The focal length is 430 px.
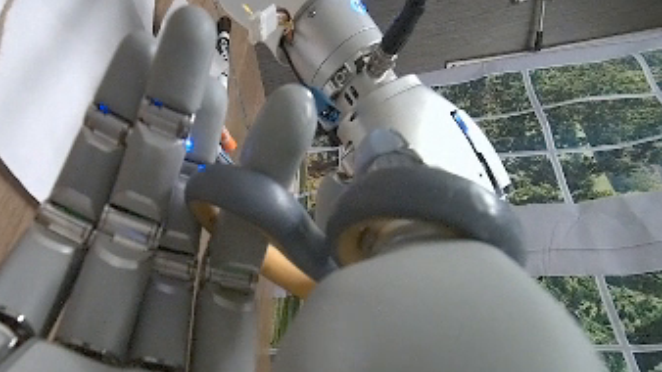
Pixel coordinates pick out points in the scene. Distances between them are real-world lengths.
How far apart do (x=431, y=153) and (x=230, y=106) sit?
43.3 cm

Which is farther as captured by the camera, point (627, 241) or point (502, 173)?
point (627, 241)

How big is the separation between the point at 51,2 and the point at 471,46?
207.0 cm

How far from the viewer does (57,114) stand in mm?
239

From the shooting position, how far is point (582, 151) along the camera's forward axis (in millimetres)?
966

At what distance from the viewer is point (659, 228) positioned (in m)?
0.81

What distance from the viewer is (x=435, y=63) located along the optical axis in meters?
2.18

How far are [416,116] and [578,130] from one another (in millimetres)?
813

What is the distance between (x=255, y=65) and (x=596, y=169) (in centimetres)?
64.0

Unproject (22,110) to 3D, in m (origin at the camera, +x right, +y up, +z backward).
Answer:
(-0.163, 0.040, -0.210)

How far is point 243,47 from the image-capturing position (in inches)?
31.60

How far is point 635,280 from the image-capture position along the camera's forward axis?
2.468ft

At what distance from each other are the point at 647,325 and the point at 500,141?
16.52 inches

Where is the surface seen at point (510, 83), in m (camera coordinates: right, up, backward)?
(0.373, 0.197, -1.146)

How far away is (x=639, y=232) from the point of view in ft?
2.67

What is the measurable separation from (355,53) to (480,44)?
1.97m

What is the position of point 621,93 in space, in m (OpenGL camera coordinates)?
(0.542, 0.152, -1.064)

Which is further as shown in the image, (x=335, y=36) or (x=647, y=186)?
(x=647, y=186)

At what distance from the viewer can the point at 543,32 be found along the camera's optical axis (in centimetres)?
214.8

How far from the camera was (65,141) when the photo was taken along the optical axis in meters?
0.24
